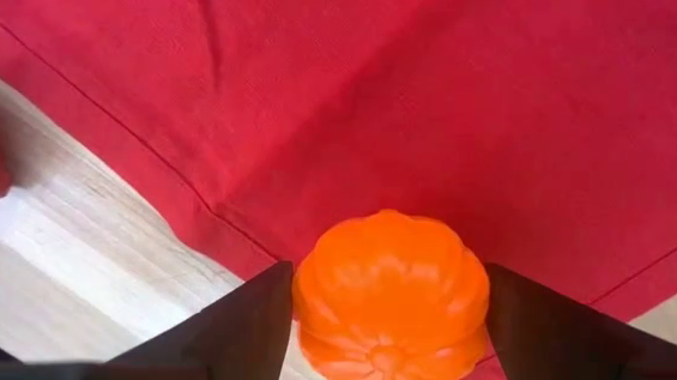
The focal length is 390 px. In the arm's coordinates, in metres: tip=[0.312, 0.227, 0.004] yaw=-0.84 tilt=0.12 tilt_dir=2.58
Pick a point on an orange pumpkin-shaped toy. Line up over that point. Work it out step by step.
Orange pumpkin-shaped toy: pixel (391, 302)
Where the gripper would land: (396, 277)
Error right in the picture ≈ -0.001 m
Error up in the picture ≈ 0.006 m, ignoring height (the point only appears below the landing spot because of the viewpoint)
Picture right, in the arm's axes = (cos(yaw), sin(yaw)) = (cos(-0.84), sin(-0.84)) = (0.667, -0.745)
Picture up, in the arm's axes = (-sin(yaw), cos(yaw)) = (0.745, 0.667)
Move = error right × picture right + error up × picture up = -0.001 × (0.667, -0.745) + 0.006 × (0.745, 0.667) = (0.004, 0.005) m
Goal = tip + move = (0.312, 0.227) + (0.004, 0.005) = (0.316, 0.232) m
Length of the move = √(0.004² + 0.005²) = 0.006 m
Lined up before moving (within 0.02 m)? 0.006 < 0.02, so yes
